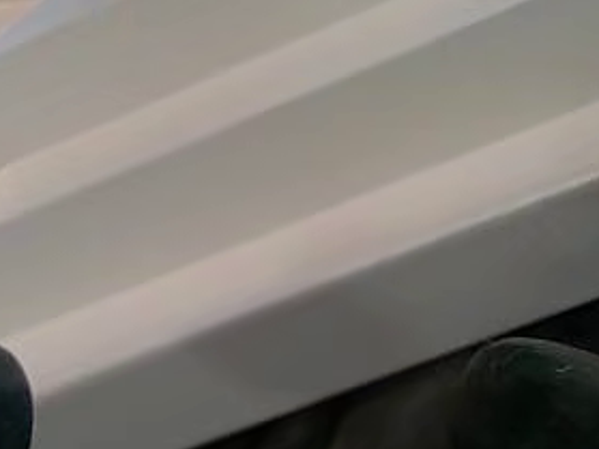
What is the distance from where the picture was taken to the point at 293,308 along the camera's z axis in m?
0.127

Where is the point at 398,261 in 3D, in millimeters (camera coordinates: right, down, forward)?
(13, 5, 125)

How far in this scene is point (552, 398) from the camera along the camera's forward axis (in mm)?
85

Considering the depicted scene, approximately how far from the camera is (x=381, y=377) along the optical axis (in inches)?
5.72

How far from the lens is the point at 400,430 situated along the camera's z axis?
144 millimetres

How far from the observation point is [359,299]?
0.422 feet

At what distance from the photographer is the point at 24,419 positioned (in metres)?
0.094

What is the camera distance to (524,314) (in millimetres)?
137

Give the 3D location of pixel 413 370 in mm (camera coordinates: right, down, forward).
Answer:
(18, 24, 146)

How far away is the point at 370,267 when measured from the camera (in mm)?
125

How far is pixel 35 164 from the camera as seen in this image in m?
0.181

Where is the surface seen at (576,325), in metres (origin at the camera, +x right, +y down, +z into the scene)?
(0.042, 0.016, 0.141)
